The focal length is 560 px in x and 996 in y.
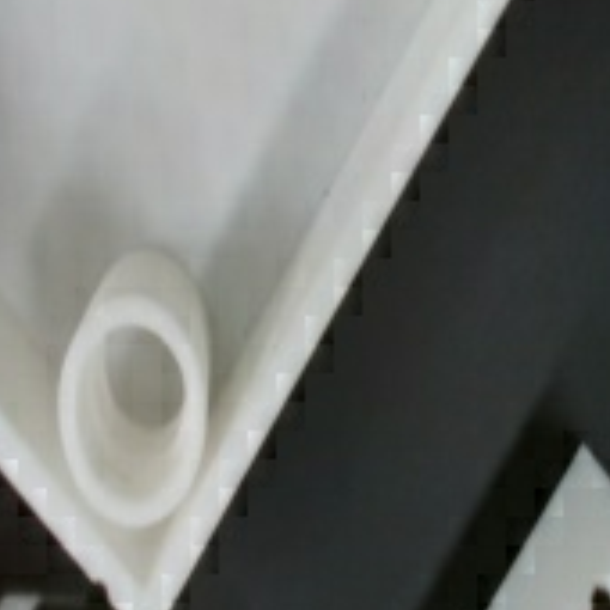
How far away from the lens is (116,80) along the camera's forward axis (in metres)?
0.147

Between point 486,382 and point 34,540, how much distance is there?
5.38 inches

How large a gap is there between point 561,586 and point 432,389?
0.171 feet

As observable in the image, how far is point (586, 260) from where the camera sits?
6.81 inches

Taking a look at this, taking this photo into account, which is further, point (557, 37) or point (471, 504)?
point (471, 504)

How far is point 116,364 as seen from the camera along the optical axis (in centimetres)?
15.9

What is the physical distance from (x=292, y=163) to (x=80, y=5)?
57 mm

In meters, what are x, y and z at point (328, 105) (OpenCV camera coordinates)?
(0.006, -0.030, 0.155)

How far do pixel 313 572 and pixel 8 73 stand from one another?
0.116m

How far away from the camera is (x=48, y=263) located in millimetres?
152

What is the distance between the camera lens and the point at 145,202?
0.501 ft

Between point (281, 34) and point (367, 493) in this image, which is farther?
point (367, 493)

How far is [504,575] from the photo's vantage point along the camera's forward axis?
7.38 inches

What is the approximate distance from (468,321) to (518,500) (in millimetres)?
41

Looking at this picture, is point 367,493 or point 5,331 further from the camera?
point 367,493

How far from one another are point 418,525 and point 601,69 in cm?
9.3

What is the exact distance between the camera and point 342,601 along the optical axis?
18.1 cm

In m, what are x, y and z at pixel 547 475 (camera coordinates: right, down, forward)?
(0.079, 0.031, 0.184)

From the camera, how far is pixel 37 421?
0.149 metres

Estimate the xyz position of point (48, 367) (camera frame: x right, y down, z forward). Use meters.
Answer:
(-0.070, 0.010, 0.156)

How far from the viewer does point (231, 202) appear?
0.156 metres
